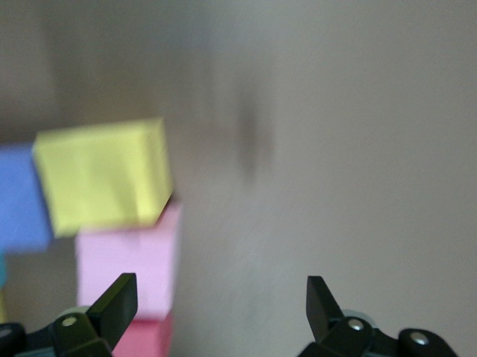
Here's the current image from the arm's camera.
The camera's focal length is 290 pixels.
Input: is the yellow block at pixel (105, 174) narrow enough for a gripper opening of 7 centimetres?
A. No B. Yes
Output: A
Input: The yellow block at pixel (105, 174) stays where it is. Does the pink block at pixel (146, 252) need to move up or down in the image to get there?
A. down B. up
Output: B
Input: Look at the pink block at pixel (146, 252): is the blue block at pixel (25, 230) to its left or its right in the photo?
A. left B. right
Output: A
